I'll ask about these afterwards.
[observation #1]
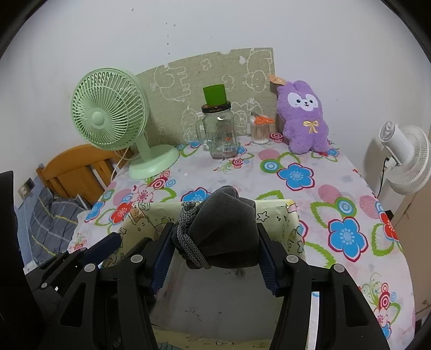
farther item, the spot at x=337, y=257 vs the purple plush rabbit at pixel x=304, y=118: the purple plush rabbit at pixel x=304, y=118
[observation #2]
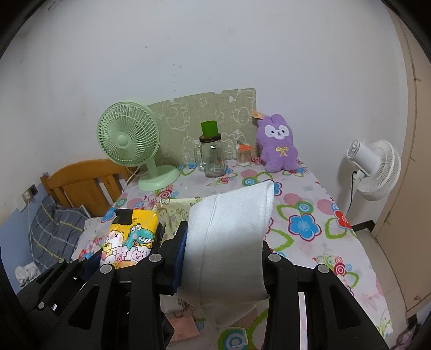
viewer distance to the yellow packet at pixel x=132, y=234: 12 centimetres
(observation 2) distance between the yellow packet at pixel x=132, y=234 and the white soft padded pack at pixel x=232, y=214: 9 centimetres
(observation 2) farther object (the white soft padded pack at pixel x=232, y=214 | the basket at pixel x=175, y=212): the basket
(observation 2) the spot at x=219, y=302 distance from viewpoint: 8 centimetres
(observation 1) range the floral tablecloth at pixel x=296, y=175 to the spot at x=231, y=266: 29 centimetres
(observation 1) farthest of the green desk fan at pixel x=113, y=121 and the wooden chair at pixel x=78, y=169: the wooden chair
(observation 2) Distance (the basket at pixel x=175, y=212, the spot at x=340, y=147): 78 centimetres
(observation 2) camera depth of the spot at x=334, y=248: 25 centimetres
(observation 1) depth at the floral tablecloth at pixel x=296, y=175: 32 centimetres
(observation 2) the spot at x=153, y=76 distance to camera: 51 centimetres
